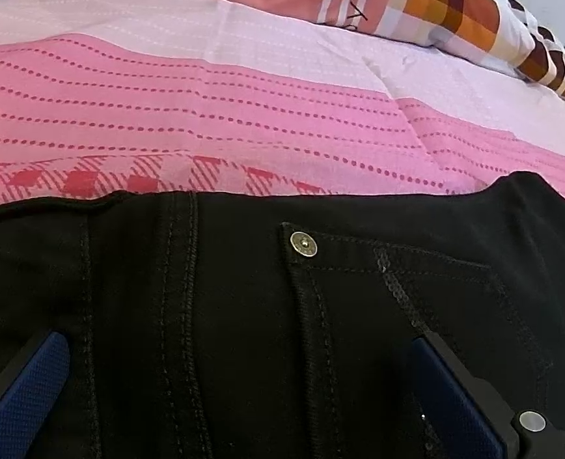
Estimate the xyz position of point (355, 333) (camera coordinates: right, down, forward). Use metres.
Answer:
(0.023, 0.032, 0.121)

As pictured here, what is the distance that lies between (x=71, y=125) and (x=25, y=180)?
0.185 feet

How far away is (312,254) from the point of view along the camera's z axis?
131mm

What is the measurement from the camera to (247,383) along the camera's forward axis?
0.332 feet

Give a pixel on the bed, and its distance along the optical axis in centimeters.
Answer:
(105, 114), 20.0 centimeters

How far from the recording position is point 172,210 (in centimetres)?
12.6

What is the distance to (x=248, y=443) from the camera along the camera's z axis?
9.3 cm

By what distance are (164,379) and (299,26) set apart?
357 mm

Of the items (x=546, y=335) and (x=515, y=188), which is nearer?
(x=546, y=335)

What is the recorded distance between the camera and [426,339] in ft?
0.345

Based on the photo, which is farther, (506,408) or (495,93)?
(495,93)

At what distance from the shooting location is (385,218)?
0.165 m

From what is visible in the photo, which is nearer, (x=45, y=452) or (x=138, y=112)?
(x=45, y=452)

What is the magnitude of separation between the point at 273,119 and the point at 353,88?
0.317ft

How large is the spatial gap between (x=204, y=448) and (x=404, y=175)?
194mm

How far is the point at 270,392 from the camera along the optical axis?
10.2cm

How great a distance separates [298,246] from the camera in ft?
0.429

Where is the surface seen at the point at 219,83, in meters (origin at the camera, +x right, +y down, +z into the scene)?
(-0.041, -0.097, 0.250)
